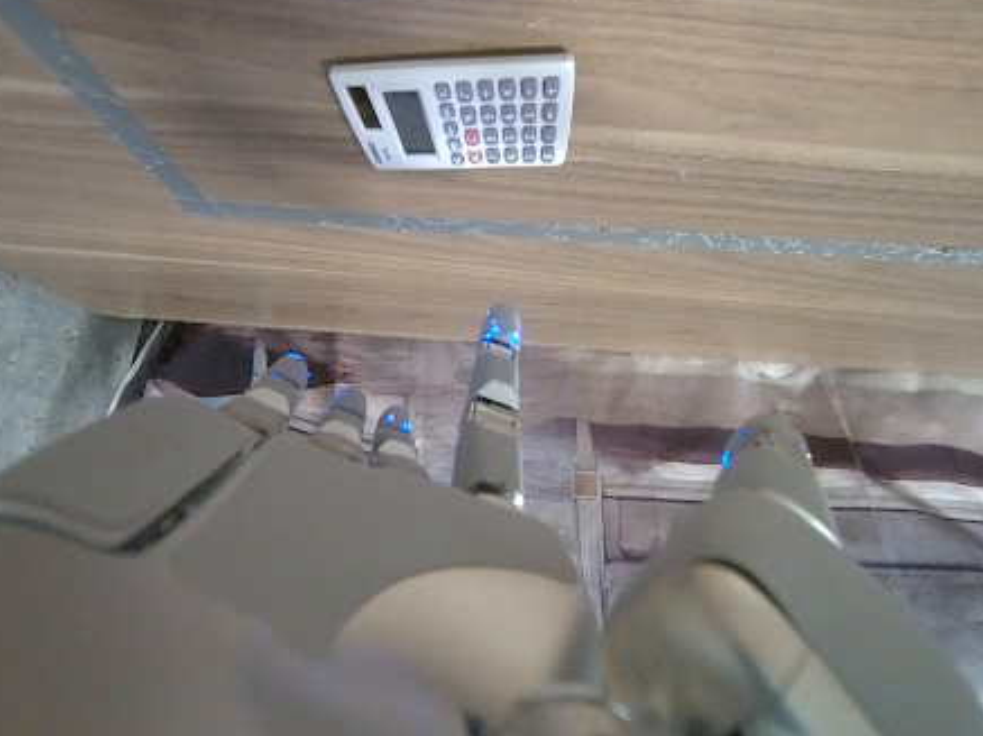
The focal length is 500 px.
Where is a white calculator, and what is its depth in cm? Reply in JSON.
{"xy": [443, 113], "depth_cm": 18.6}
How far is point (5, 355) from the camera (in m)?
0.441
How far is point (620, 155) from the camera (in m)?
0.217
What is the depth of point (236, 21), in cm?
16.2
